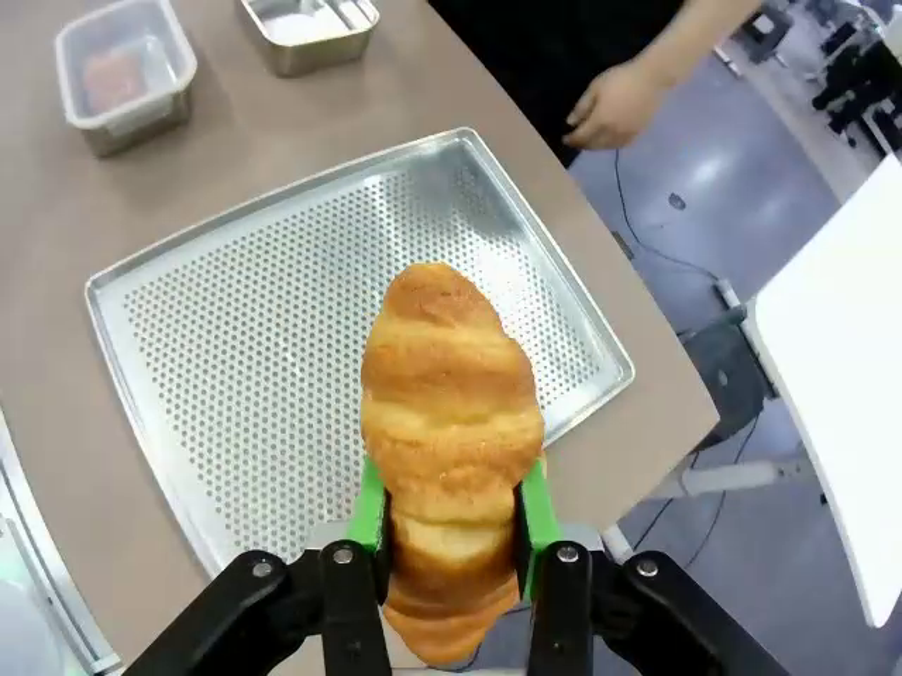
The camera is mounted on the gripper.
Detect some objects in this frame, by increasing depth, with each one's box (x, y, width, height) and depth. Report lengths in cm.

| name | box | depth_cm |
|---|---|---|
| perforated metal tray | [86, 130, 548, 445] | 37.8 |
| clear plastic container | [55, 0, 142, 155] | 38.0 |
| small metal pan | [238, 0, 141, 77] | 49.4 |
| white table | [746, 158, 156, 469] | 61.2 |

